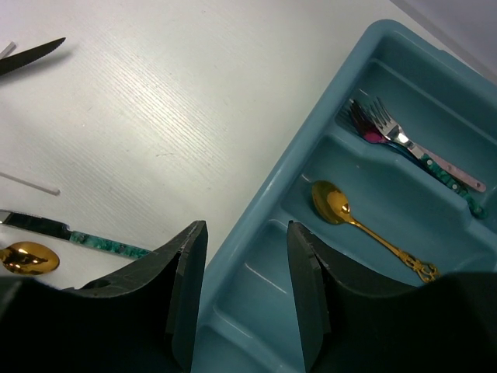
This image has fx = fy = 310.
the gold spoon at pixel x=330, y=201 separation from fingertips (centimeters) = 23.3
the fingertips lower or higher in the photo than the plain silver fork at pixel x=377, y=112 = lower
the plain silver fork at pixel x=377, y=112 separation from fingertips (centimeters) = 32.1
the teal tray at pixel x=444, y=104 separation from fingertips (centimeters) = 35.1
